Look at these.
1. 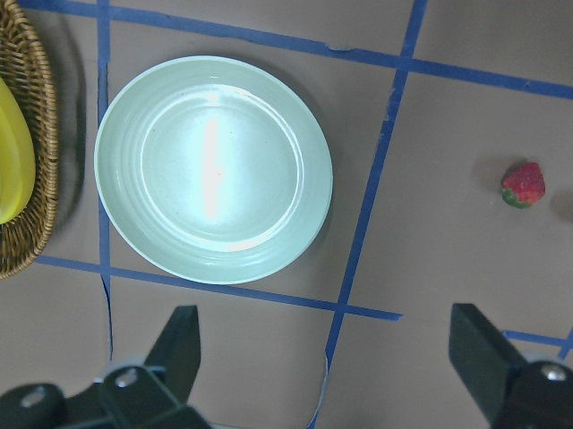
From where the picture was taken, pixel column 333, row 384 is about 46.5 cm away.
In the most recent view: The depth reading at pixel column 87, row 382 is 47.8 cm.
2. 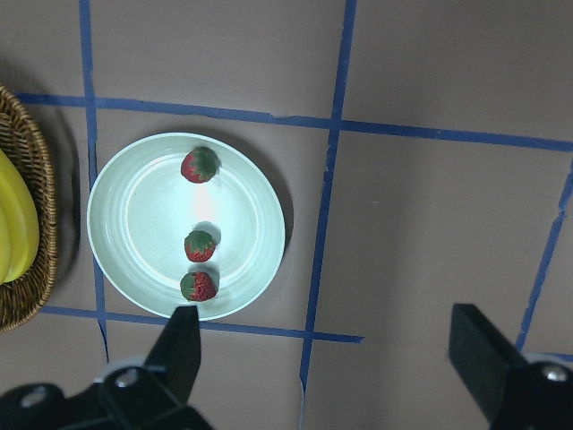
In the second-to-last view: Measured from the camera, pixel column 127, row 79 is 34.3 cm away.
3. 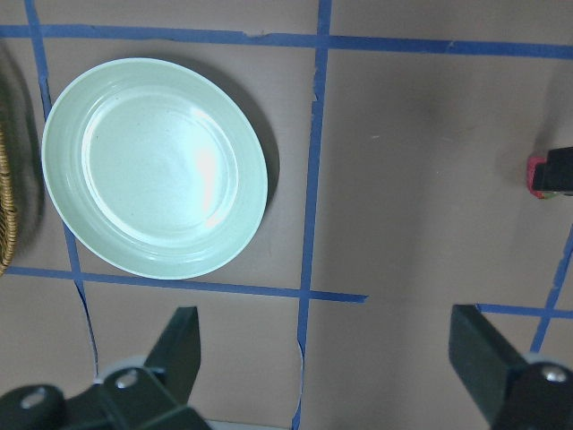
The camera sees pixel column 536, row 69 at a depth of 32.7 cm.
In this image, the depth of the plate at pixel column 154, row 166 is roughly 37.8 cm.
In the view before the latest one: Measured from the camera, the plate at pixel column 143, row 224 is 43.7 cm away.
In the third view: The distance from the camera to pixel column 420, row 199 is 37.5 cm.
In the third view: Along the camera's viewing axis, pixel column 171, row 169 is 37.8 cm out.
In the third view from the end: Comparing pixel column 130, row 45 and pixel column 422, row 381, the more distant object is pixel column 422, row 381.
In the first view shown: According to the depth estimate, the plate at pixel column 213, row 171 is 36.6 cm from the camera.
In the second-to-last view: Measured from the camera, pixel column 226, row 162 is 40.7 cm away.
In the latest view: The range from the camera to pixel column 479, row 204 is 37.3 cm.
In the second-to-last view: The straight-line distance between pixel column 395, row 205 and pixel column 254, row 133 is 16.0 cm.
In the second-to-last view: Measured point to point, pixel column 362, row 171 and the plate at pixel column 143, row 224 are 23.3 cm apart.
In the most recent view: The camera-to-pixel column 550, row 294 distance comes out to 40.3 cm.
